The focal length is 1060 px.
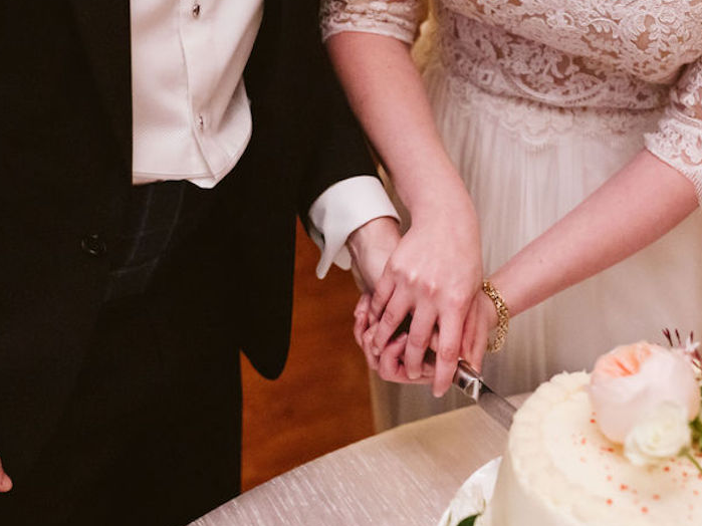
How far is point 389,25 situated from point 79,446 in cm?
73

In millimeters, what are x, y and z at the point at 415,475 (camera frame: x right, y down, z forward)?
(80, 264, 1313)

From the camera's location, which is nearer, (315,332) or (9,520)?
(9,520)

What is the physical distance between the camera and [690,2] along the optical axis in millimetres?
1321

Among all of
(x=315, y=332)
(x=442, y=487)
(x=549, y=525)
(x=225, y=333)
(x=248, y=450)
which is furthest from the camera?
(x=315, y=332)

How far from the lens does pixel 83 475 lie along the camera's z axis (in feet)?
4.62

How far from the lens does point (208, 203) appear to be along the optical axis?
1341mm

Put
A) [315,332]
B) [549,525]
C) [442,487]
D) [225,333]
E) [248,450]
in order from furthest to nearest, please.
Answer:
[315,332] > [248,450] > [225,333] > [442,487] > [549,525]

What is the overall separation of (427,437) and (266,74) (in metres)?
0.51

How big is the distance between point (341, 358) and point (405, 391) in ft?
5.05

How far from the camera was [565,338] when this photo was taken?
172 cm

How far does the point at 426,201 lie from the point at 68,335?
48 cm

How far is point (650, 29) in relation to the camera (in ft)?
4.46

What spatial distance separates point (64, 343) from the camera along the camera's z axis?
1.25 metres

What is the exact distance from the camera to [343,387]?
3.19 meters

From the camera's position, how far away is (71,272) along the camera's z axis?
122 cm

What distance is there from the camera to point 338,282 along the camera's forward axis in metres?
3.74

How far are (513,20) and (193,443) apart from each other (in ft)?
2.51

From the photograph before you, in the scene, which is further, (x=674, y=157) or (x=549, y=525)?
(x=674, y=157)

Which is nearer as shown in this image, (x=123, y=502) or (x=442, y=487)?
(x=442, y=487)

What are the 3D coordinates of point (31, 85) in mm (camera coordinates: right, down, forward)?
(-323, -180, 1093)

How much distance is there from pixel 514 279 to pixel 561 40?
0.34m

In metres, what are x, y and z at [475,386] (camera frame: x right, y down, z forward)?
(0.15, 0.15, 1.26)
